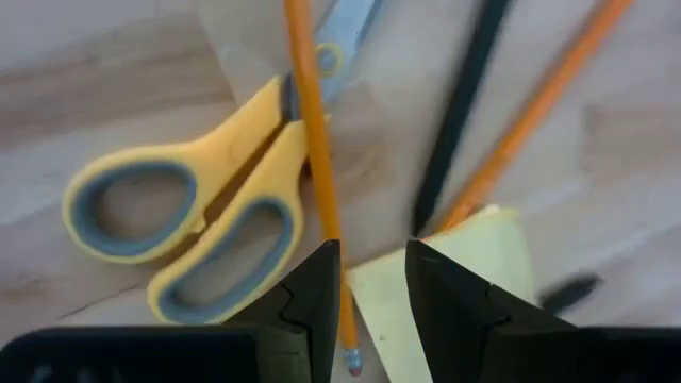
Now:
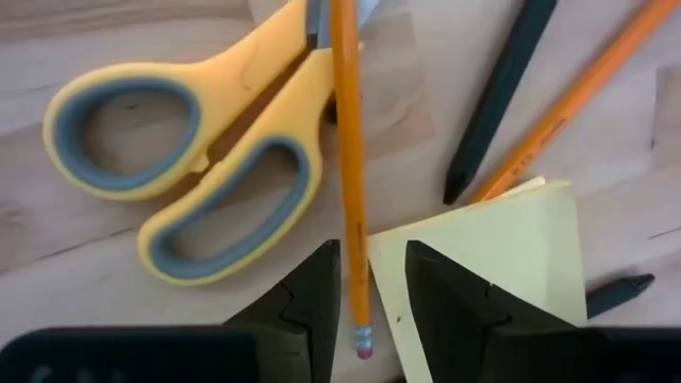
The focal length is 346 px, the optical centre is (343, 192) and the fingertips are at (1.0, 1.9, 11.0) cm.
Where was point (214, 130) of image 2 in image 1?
[208, 196]
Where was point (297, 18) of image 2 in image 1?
[272, 98]
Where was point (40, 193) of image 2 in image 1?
[58, 263]
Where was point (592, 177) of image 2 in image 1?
[534, 202]
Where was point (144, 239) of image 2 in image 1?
[153, 292]
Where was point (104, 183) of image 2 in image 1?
[117, 250]
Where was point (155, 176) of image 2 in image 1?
[161, 239]
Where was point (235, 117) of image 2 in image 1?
[225, 184]
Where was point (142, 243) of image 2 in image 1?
[151, 295]
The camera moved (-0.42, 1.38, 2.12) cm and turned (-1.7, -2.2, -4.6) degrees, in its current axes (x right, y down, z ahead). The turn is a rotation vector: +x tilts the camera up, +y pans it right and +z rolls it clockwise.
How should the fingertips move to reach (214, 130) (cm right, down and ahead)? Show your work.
Match in image 1: (208, 196)
Lens distortion: small
Corrected for the turn = (208, 196) rotated by (1.7, 2.2, 4.6) degrees = (224, 176)
Disparity in y = 176 - 130 = 46 px
Pixels from centre = 176 - 192 = -16 px
Depth = (focal length * move down - pixels from centre * move ahead) / disparity = (346 * 1.38 - (-16) * 2.12) / 46 = (477.48 - (-33.92)) / 46 = 511.4 / 46 = 11.1 cm
Right of the camera = (x - centre x) * depth / focal length = (214 - 343) * 11.1 / 346 = -4.1 cm
Down from the camera = (y - centre y) * depth / focal length = (130 - 192) * 11.1 / 346 = -2.0 cm
Offset = (right, down, depth) - fingertips = (-4.1, -2.0, 11.1) - (1.0, 1.9, 11.0) = (-5.1, -3.9, 0.1) cm
If I closed now, would that point be between the fingertips? no
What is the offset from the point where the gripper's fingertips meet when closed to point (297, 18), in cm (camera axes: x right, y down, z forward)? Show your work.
Match in image 1: (272, 98)
Lens distortion: small
Corrected for the turn = (272, 98) rotated by (1.7, 2.2, 4.6) degrees = (293, 83)
Disparity in y = 83 - 18 = 65 px
Pixels from centre = 83 - 192 = -109 px
Depth = (focal length * move down - pixels from centre * move ahead) / disparity = (346 * 1.38 - (-109) * 2.12) / 65 = (477.48 - (-231.08)) / 65 = 708.56 / 65 = 10.9 cm
Right of the camera = (x - centre x) * depth / focal length = (297 - 343) * 10.9 / 346 = -1.4 cm
Down from the camera = (y - centre y) * depth / focal length = (18 - 192) * 10.9 / 346 = -5.5 cm
Offset = (right, down, depth) - fingertips = (-1.4, -5.5, 10.9) - (1.0, 1.9, 11.0) = (-2.4, -7.4, -0.1) cm
If I closed now, would that point be between the fingertips? no
